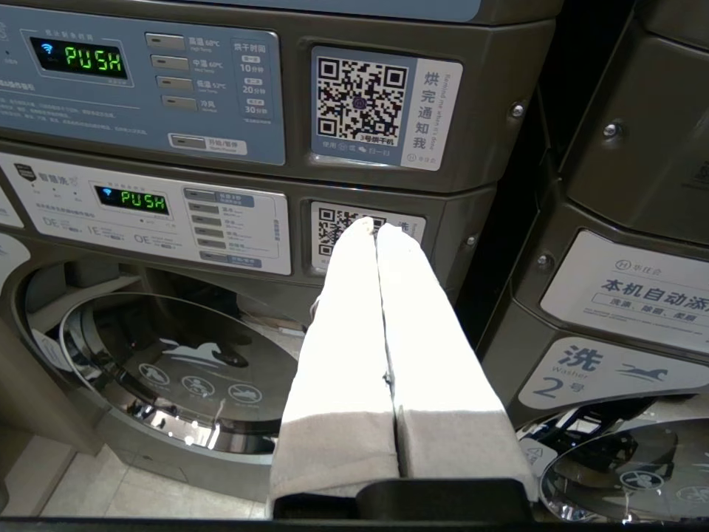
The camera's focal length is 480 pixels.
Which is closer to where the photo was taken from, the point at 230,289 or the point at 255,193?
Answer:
the point at 255,193
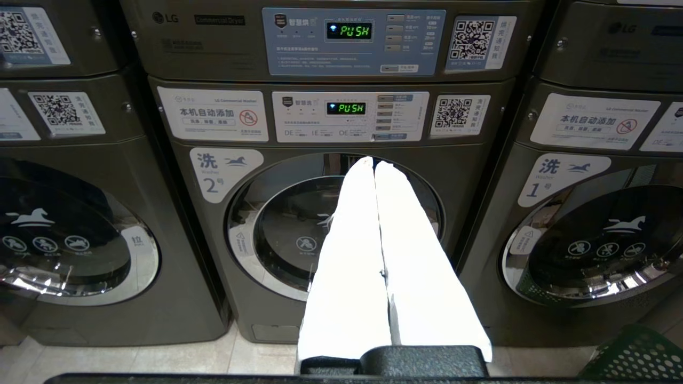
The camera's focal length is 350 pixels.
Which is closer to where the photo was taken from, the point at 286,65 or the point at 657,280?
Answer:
the point at 286,65
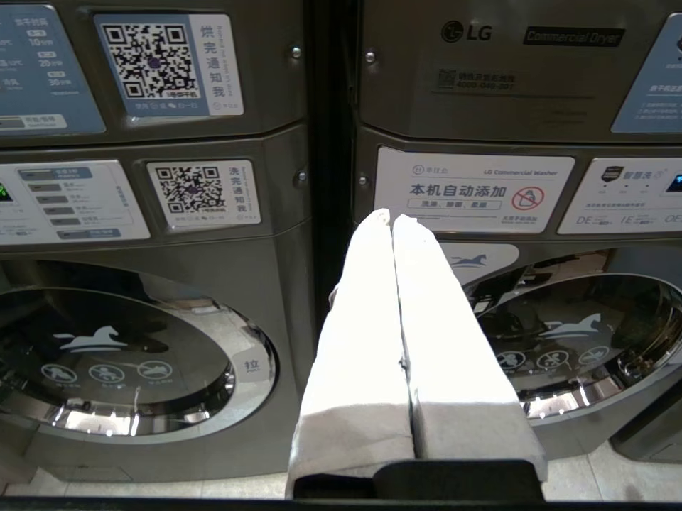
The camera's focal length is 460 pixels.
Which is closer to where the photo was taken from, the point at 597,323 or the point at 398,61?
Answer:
the point at 398,61
